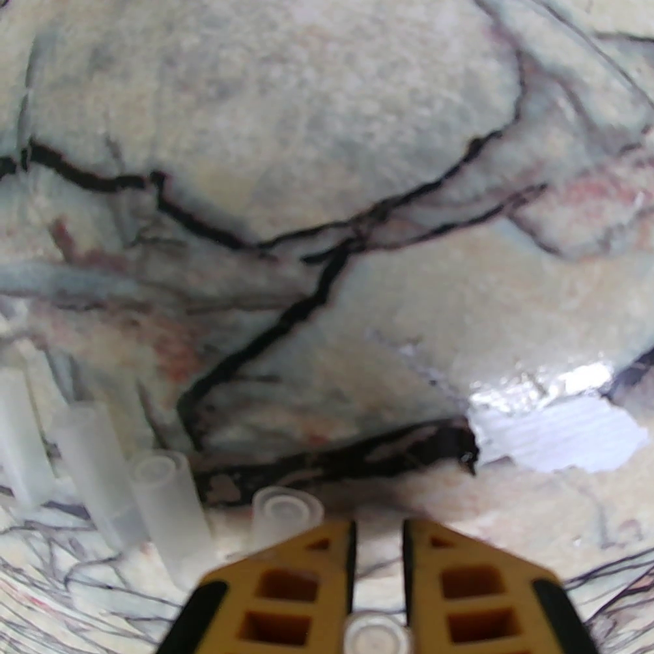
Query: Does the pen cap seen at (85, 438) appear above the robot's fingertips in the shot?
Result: yes
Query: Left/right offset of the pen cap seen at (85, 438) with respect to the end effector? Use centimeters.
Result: 5.9 centimeters left
